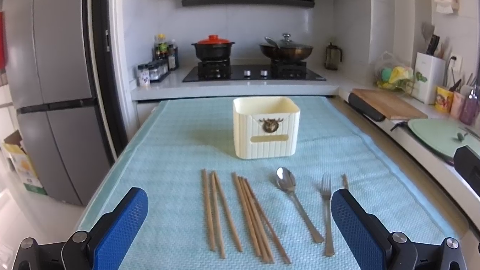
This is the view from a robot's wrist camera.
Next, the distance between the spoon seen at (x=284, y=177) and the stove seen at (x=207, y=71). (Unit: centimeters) 87.3 cm
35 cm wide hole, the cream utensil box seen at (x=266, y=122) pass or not Yes
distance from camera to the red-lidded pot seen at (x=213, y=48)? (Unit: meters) 1.128 m
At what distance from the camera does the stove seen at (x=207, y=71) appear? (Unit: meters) 1.176 m
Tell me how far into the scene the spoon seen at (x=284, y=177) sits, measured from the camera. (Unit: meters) 0.458 m
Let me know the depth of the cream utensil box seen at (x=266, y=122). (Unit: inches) 20.1 in
